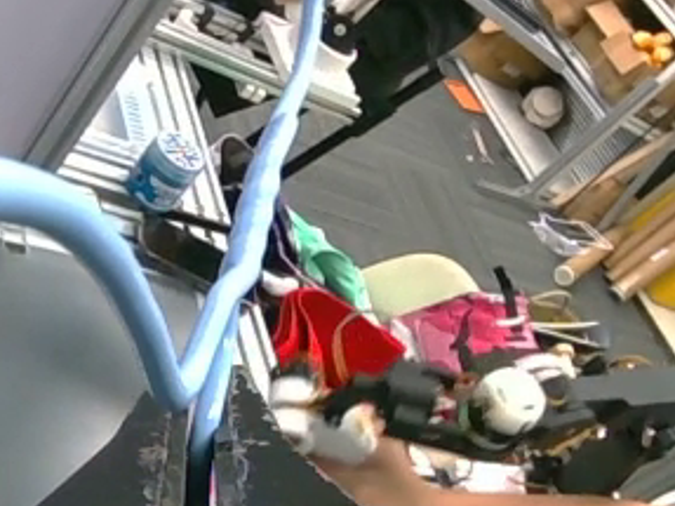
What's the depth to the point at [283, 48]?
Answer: 4.7 feet
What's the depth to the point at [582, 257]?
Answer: 13.4 feet
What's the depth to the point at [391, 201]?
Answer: 11.3 feet
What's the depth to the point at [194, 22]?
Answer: 4.5 feet
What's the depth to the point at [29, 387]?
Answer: 2.5 feet
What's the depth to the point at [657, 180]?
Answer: 14.6 feet
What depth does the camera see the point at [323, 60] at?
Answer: 4.8 feet
